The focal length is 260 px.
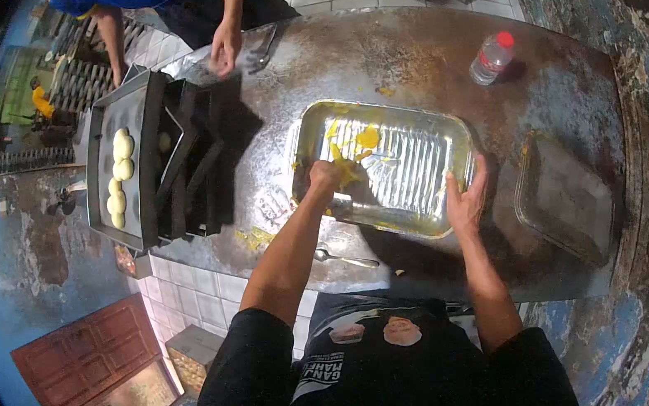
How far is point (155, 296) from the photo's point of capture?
2.072 m

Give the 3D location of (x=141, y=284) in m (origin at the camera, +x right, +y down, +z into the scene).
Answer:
(-2.001, 0.845, 2.126)

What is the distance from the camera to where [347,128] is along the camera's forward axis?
61.3 cm

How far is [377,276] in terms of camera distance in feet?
2.083

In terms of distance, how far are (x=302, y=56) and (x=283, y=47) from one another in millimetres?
75

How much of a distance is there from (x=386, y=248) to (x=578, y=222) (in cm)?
55.6

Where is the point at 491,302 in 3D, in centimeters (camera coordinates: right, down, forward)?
(29.2, 17.4, 35.3)

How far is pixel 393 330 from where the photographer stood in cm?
33.8

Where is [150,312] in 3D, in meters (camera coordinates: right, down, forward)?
(-2.010, 1.197, 2.186)

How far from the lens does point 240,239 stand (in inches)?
29.02

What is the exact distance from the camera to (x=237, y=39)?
0.531m

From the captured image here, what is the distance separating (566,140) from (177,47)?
275.7 centimetres

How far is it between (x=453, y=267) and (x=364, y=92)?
50.0 cm

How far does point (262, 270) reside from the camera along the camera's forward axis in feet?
1.143

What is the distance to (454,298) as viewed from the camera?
1.884ft

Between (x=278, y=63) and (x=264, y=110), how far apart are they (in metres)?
0.145

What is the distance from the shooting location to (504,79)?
482 millimetres

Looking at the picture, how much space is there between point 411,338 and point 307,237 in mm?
227
